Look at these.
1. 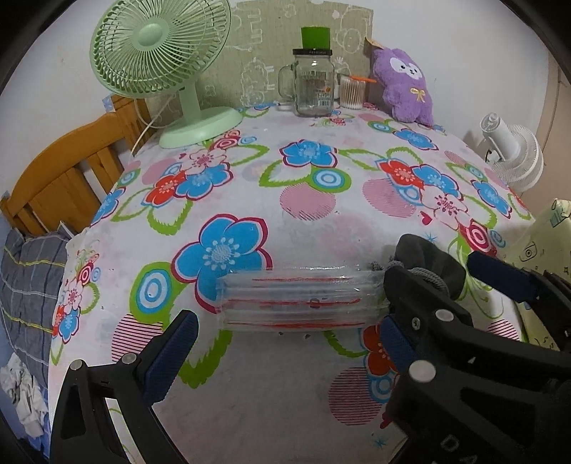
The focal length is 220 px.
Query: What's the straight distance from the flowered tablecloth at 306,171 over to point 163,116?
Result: Measured point to point, the flowered tablecloth at 306,171 and point 163,116 are 43.4 centimeters apart.
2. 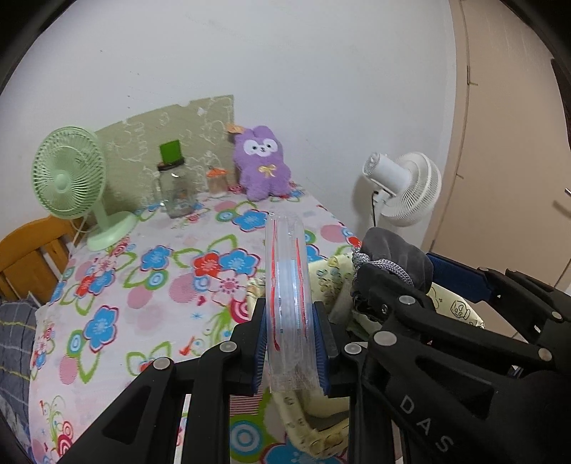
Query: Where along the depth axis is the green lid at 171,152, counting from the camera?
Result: Along the camera's viewing axis, the green lid at 171,152 is 41.3 centimeters out.
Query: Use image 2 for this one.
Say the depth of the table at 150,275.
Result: The table at 150,275 has a depth from the camera of 33.9 centimeters.
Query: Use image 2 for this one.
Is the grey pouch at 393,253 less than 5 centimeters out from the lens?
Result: Nope
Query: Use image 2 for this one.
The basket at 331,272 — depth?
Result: Seen from the camera, the basket at 331,272 lies at a depth of 22.3 centimeters.
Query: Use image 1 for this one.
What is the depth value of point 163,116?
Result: Point 163,116 lies at roughly 40.1 centimeters from the camera.
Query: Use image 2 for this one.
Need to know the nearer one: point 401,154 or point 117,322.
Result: Weighing point 401,154 against point 117,322 for camera distance, the nearer is point 117,322.
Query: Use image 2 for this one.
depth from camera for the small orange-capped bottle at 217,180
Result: The camera sees the small orange-capped bottle at 217,180 at a depth of 53.6 centimeters.
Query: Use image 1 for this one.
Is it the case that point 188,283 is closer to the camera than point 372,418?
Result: Nope
